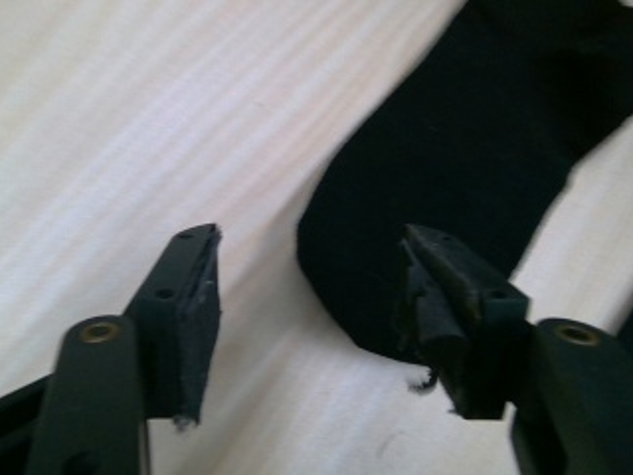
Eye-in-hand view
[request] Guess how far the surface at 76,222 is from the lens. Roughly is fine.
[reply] 5 inches.
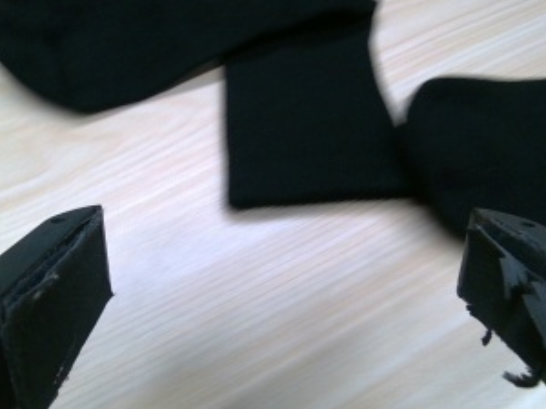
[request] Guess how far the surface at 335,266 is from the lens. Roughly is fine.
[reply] 6 inches.
